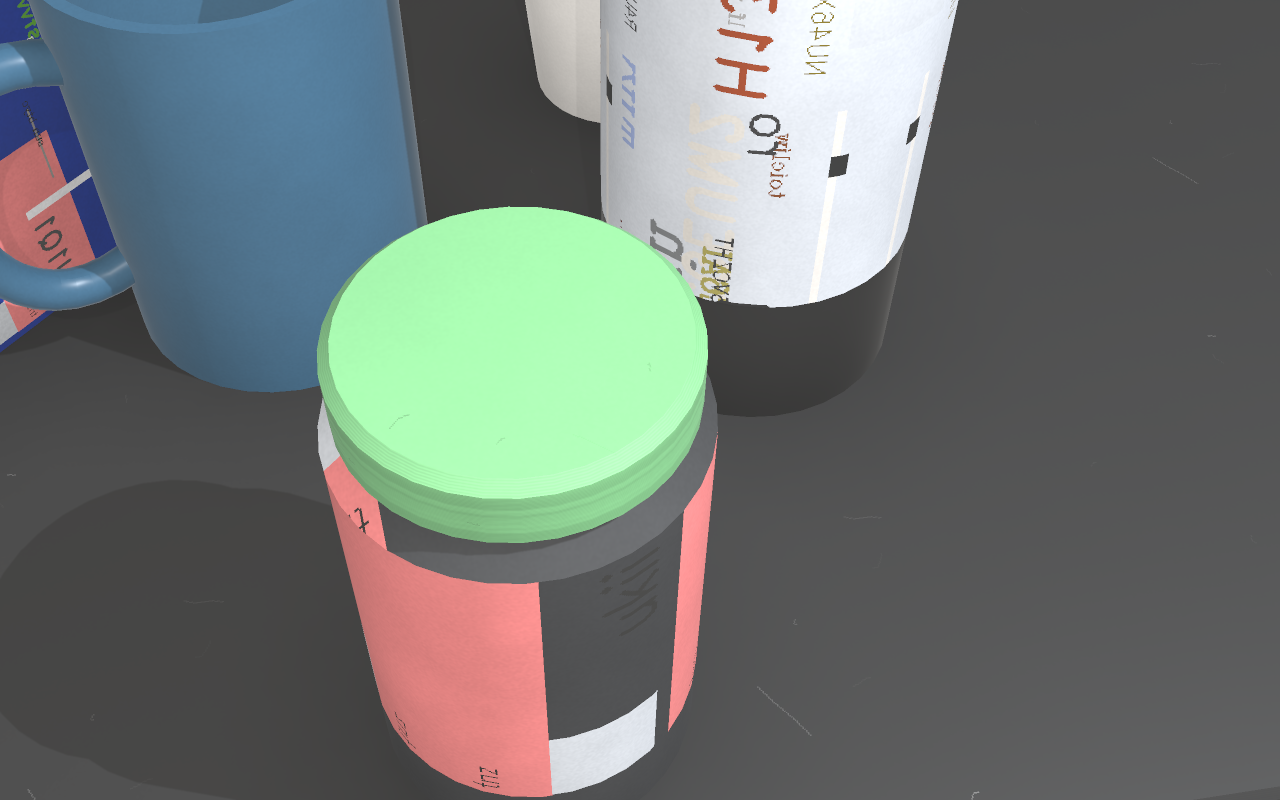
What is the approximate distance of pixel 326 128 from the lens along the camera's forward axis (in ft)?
1.025

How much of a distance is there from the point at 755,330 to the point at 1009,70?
17.0cm

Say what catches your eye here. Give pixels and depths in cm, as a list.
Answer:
- jar (523,499): 20.3 cm

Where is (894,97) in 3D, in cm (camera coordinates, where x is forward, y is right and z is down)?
(29.5, 5.2, -6.2)

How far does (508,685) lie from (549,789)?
4.1cm

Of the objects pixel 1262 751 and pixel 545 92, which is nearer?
pixel 1262 751

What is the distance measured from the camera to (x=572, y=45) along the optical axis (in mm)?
413

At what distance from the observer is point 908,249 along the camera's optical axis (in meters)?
0.403

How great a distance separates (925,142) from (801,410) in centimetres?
7.6

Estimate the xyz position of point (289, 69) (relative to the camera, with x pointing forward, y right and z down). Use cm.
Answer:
(29.6, -7.2, -6.8)

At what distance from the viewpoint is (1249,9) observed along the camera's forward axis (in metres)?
0.478

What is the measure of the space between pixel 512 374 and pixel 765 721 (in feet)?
0.421

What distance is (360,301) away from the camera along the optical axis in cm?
22.4

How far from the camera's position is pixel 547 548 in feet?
0.706

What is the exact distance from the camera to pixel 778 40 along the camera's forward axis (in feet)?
0.906

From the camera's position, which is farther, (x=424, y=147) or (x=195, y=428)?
(x=424, y=147)

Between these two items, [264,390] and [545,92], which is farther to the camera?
[545,92]

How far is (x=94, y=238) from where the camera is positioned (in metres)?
0.381
